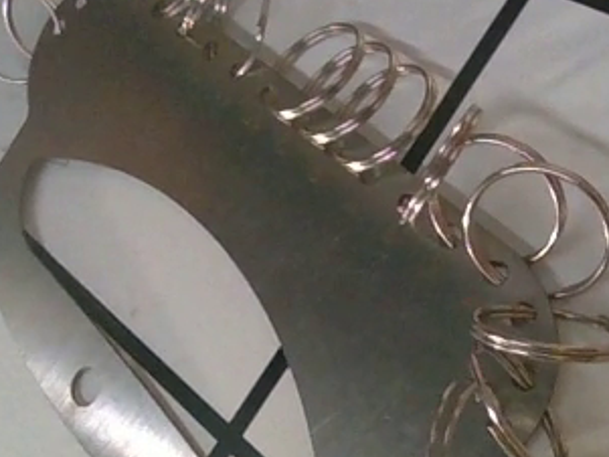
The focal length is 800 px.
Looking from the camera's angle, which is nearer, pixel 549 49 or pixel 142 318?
pixel 549 49

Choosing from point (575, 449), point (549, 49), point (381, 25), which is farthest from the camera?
point (381, 25)

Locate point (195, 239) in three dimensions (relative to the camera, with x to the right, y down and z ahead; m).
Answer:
(-0.022, 0.002, 0.164)

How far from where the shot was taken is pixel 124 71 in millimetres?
189

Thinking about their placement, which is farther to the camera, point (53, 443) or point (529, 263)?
point (53, 443)

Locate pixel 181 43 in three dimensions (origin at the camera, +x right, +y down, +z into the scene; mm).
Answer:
(-27, -40, 182)

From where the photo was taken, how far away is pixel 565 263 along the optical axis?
4.85 inches

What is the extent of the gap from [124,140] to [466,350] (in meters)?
0.10

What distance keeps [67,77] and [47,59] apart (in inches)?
0.44

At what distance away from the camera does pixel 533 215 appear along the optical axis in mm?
129

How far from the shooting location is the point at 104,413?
0.535 ft

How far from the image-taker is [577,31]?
135 mm

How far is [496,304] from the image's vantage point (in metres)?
0.13

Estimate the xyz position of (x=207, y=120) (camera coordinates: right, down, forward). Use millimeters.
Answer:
(-20, -22, 171)

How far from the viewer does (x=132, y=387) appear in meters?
0.16

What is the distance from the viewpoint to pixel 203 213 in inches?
6.45

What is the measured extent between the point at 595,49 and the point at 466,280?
0.145 ft

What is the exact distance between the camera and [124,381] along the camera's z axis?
16.2cm

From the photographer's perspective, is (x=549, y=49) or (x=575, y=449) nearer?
(x=575, y=449)

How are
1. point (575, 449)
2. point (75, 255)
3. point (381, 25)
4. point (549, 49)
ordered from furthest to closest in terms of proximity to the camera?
point (75, 255), point (381, 25), point (549, 49), point (575, 449)

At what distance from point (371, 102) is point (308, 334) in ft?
0.15

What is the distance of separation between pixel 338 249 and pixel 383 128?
24 mm

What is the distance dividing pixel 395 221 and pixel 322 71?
0.04 m
